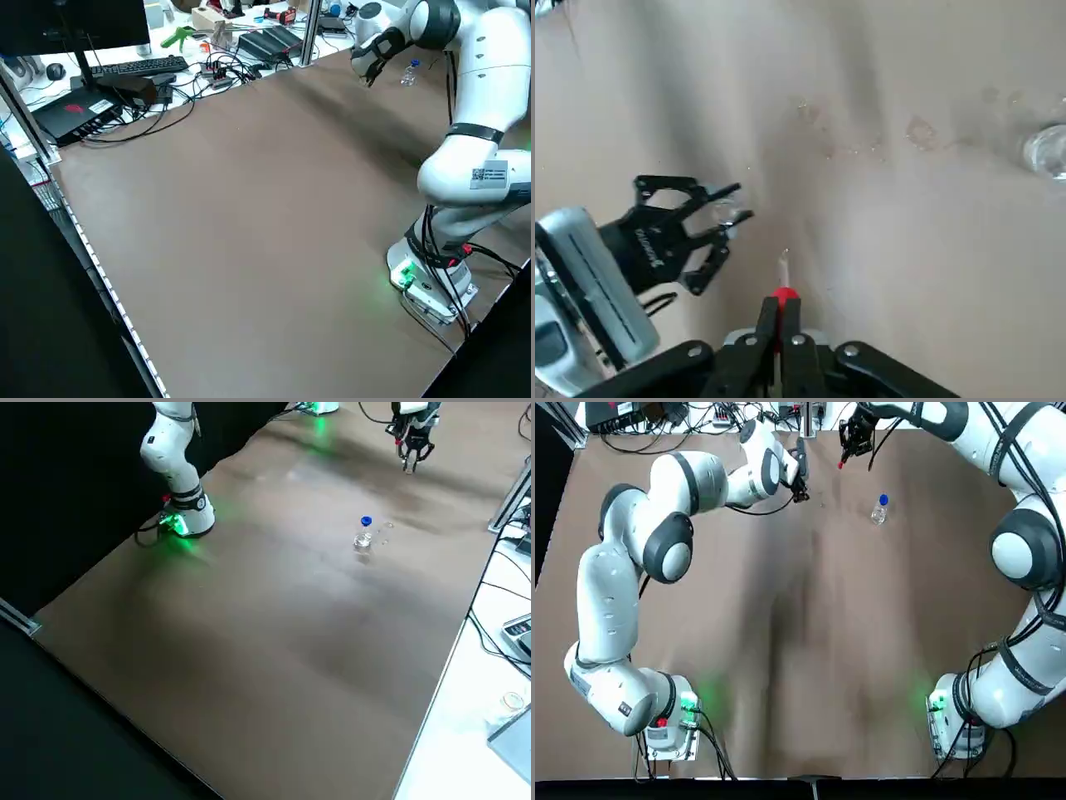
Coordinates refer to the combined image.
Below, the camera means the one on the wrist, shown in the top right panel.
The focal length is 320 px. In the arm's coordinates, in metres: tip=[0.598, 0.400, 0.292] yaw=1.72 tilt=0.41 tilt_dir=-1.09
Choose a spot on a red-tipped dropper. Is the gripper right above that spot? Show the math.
Red-tipped dropper: pixel (784, 281)
Spot straight below the gripper: (881, 191)
Offset right in the picture ~ -0.144 m
Offset up in the picture ~ -0.159 m
Picture right, in the arm's axes = (cos(yaw), sin(yaw)) = (cos(1.72), sin(1.72)) = (-0.149, 0.989)
Picture up, in the arm's axes = (-sin(yaw), cos(yaw)) = (-0.989, -0.149)
Move = offset right * picture right + offset up * picture up = -0.144 * (-0.149, 0.989) + (-0.159) * (-0.989, -0.149) = (0.179, -0.119) m
Goal = tip + move = (0.598, 0.400) + (0.179, -0.119) = (0.777, 0.281) m
Distance to move = sqrt(0.179**2 + (-0.119)**2) = 0.215 m
Lined up (within 0.02 m)? 0.215 >= 0.02, so no
